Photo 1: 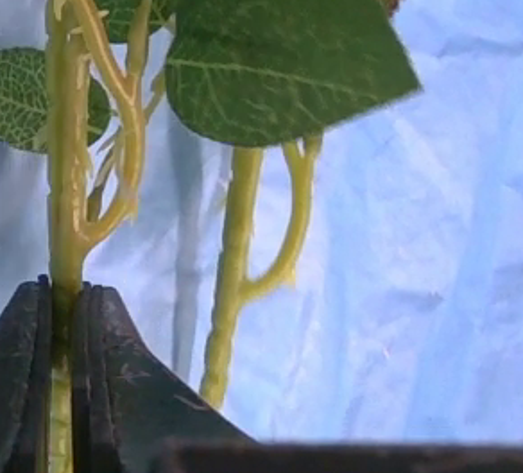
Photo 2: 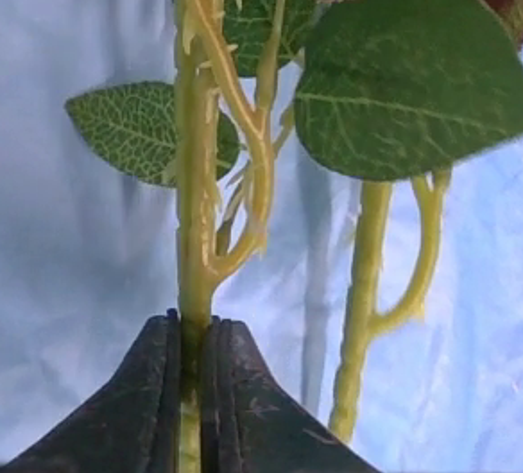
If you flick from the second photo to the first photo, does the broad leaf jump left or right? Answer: Left
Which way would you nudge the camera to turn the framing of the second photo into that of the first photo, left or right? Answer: Right
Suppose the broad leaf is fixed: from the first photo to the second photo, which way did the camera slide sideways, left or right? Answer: Left
